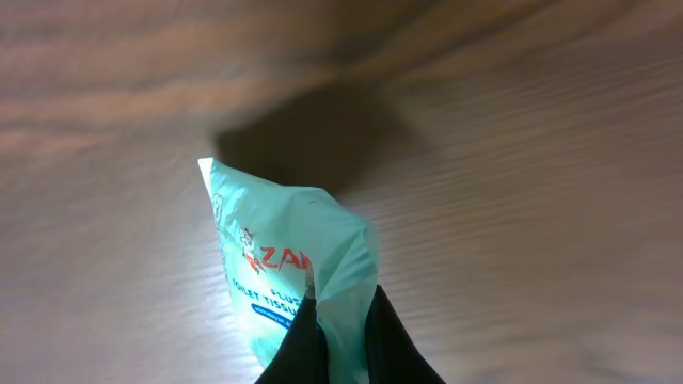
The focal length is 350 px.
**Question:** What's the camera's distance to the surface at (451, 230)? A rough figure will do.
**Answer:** 19 centimeters

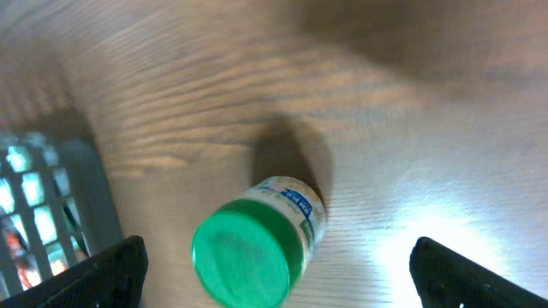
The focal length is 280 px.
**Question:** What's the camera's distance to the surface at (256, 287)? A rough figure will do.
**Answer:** 15 centimeters

